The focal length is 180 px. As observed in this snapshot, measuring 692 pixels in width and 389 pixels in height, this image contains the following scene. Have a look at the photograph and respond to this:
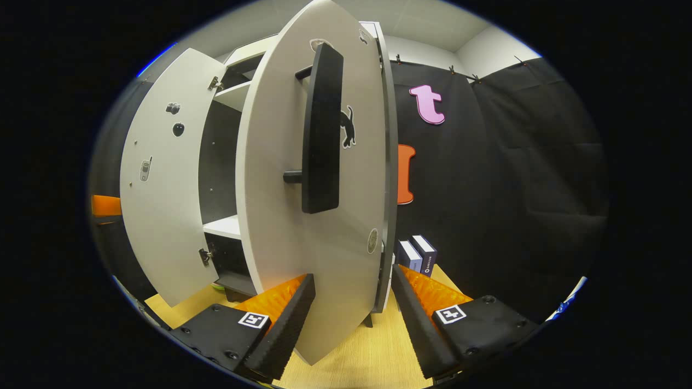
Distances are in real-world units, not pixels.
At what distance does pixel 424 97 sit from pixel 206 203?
105.5cm

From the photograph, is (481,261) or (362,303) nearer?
(362,303)

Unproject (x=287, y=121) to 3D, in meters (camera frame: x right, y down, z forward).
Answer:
(-0.046, -0.066, 0.121)

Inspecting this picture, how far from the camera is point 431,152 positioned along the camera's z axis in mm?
728

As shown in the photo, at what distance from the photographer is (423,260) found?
0.398m

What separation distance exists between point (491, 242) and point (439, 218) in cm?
36.4

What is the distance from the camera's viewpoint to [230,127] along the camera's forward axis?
441mm

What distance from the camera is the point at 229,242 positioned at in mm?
462

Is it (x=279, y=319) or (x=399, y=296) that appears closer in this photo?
(x=279, y=319)

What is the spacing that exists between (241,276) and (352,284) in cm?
40.7

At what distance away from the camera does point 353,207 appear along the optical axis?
207mm

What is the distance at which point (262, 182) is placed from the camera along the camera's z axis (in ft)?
0.356

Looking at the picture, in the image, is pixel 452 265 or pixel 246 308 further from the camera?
pixel 452 265

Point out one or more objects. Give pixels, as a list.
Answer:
- long black bar handle (321, 128)

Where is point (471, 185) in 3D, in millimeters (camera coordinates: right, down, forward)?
(626, -55, 705)

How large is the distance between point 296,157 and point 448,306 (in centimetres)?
15.9

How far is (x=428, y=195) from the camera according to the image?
2.425 ft

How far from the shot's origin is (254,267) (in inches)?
4.03
